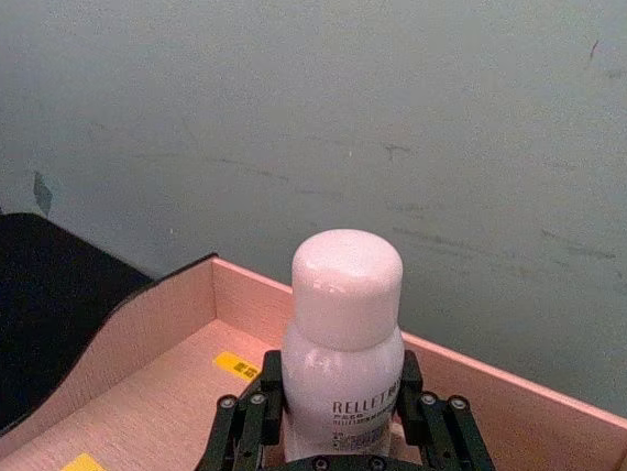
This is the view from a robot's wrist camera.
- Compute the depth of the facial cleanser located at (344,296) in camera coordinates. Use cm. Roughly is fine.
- 12 centimetres.
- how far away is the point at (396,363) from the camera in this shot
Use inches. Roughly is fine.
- 5 inches.
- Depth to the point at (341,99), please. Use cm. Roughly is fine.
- 31 centimetres.
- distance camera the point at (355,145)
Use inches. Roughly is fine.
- 12 inches.
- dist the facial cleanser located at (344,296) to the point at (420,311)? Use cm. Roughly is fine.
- 23 centimetres.
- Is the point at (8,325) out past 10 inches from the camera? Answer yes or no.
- Yes.
